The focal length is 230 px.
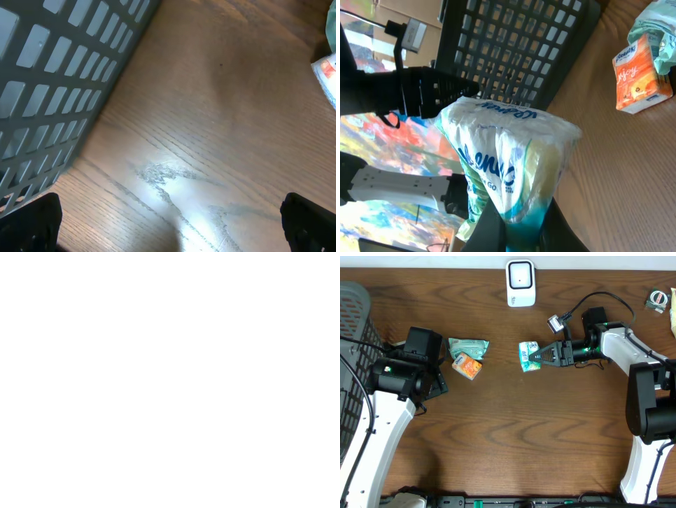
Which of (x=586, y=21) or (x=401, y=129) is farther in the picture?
(x=401, y=129)

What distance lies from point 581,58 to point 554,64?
5.7cm

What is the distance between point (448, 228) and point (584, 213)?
155.5 cm

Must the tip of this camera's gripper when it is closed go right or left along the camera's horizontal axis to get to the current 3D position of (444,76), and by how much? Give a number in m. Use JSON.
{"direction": "left", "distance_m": 0.088}

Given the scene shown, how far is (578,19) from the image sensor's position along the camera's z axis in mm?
424

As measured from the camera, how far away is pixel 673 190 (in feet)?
0.621

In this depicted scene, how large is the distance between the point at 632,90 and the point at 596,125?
10.5 cm

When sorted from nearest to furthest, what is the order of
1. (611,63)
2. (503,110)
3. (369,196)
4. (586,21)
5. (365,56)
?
(503,110) < (611,63) < (586,21) < (369,196) < (365,56)

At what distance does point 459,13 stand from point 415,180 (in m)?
0.351

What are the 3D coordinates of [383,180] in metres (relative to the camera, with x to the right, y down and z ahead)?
(-0.264, 0.115, 0.486)

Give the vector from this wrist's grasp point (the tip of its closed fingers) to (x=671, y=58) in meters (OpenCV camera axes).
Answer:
(0.140, -0.094, 0.097)

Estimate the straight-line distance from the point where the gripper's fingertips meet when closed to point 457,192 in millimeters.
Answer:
423

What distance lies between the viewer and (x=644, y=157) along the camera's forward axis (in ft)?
0.750

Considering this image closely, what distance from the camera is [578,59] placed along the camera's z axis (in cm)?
46.9

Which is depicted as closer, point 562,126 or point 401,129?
point 562,126

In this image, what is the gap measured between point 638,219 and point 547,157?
204mm

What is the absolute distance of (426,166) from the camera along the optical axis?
125.7 cm

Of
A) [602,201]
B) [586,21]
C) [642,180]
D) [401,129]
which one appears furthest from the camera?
[401,129]

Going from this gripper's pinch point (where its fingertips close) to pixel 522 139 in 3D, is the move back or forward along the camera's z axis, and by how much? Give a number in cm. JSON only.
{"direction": "back", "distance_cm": 2.5}

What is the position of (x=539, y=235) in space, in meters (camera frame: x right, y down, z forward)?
(0.009, 0.029, 0.061)

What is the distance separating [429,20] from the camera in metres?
0.828

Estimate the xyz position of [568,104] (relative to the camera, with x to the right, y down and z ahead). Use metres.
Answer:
(0.120, -0.044, 0.447)

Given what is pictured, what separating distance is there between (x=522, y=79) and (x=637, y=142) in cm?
30.0

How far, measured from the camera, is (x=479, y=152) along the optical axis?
7.7 centimetres

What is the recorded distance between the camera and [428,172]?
128.0cm

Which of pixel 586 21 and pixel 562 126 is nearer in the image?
pixel 562 126

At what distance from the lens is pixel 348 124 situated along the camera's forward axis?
1132 millimetres
